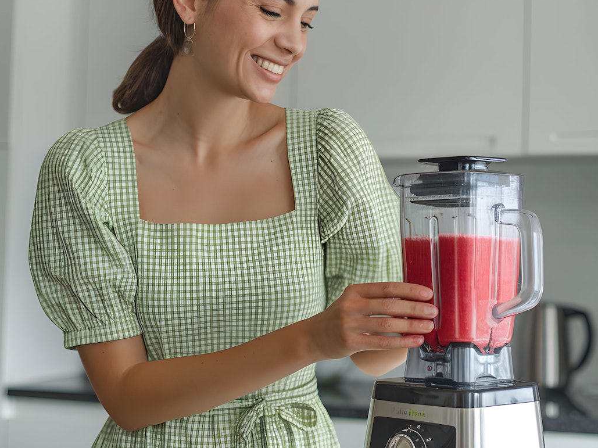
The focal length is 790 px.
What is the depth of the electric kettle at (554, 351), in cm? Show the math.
Opposite edges: (552, 302), (552, 389)
Physical span: about 20.8 cm
Span in the image = 389 - 302 = 87 px
Distance = focal length * physical span / span in the image = 790 * 20.8 / 87 = 188.9 cm
